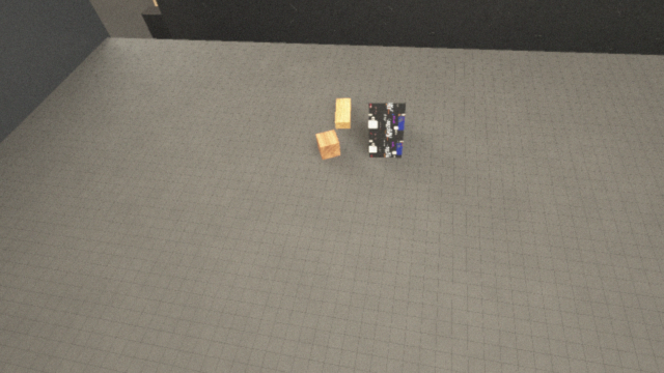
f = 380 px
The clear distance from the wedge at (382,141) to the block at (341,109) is 3.9 centimeters.
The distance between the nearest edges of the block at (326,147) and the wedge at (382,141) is 5.0 centimeters.
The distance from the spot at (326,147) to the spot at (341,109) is 11.3 centimeters.
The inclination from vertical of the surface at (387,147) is 0°.
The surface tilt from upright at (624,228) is 90°.
